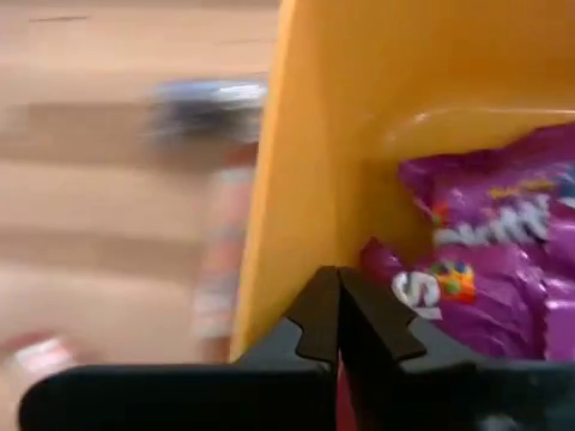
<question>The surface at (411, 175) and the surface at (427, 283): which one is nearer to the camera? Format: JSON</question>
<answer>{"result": "surface at (427, 283)"}</answer>
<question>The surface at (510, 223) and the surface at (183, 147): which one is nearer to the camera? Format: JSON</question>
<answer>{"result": "surface at (510, 223)"}</answer>
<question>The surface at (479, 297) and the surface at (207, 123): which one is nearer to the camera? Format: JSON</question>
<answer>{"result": "surface at (479, 297)"}</answer>
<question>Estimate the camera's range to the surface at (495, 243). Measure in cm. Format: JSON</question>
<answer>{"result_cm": 11.4}</answer>
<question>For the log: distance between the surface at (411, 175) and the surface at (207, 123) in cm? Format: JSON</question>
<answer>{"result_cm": 8.0}</answer>
